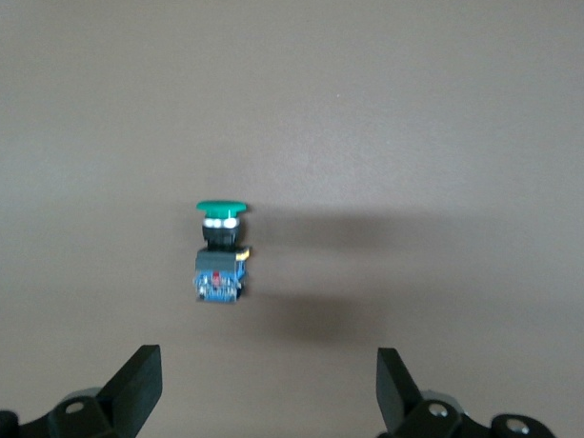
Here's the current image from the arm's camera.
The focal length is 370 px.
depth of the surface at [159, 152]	12 inches
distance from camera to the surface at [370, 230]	12 inches
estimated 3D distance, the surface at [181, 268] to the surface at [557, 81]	13 inches
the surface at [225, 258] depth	11 inches
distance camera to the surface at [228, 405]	13 inches
